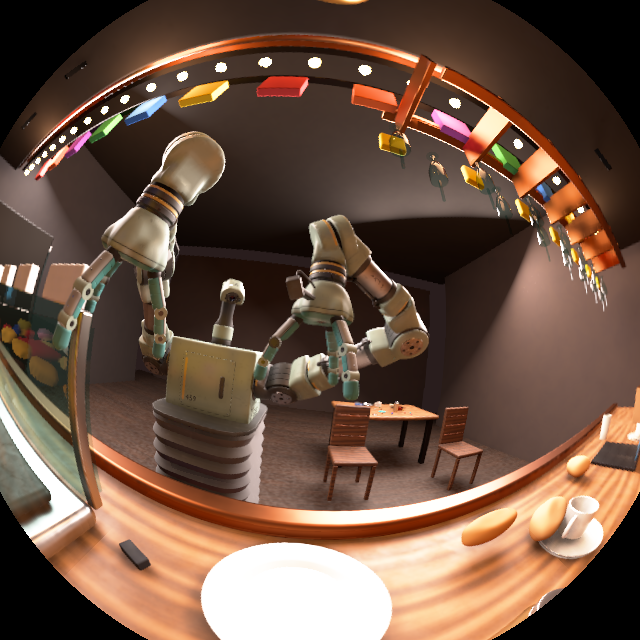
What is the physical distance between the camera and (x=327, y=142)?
2115 millimetres

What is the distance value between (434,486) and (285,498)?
1.71m

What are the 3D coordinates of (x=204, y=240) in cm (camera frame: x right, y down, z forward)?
(-307.1, -211.4, 500.3)

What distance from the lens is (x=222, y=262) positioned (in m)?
6.09

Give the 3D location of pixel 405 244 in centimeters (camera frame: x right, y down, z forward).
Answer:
(182.1, -160.8, 423.3)

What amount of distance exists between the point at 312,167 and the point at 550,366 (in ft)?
15.16

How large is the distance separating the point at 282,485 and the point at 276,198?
4.16 m

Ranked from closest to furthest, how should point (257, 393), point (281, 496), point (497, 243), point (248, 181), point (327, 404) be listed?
point (257, 393) → point (281, 496) → point (248, 181) → point (497, 243) → point (327, 404)

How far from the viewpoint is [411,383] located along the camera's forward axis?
600.3cm

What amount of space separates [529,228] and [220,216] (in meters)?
6.08

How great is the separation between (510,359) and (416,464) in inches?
96.63

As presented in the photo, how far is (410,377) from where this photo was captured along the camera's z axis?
6.03 metres

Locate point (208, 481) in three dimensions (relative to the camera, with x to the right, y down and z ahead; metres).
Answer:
(-0.290, 0.421, 0.409)

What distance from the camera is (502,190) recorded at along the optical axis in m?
2.01

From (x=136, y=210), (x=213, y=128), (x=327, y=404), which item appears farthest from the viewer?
(x=327, y=404)

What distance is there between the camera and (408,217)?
335.1 cm

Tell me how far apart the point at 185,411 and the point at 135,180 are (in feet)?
15.37

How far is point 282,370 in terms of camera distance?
1.937 ft

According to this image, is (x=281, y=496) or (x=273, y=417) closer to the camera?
(x=281, y=496)

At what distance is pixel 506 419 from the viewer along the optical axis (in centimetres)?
255.7

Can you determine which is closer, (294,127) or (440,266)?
(294,127)

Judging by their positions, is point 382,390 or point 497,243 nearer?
point 497,243

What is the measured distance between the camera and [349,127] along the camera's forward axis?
6.037 ft
